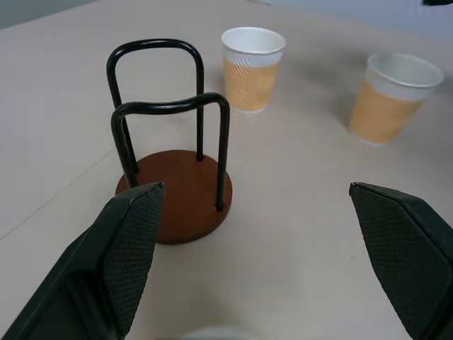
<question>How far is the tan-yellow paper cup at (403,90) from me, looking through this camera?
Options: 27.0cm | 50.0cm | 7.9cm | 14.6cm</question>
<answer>27.0cm</answer>
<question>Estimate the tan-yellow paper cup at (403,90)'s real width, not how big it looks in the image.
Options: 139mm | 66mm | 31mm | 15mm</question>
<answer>66mm</answer>
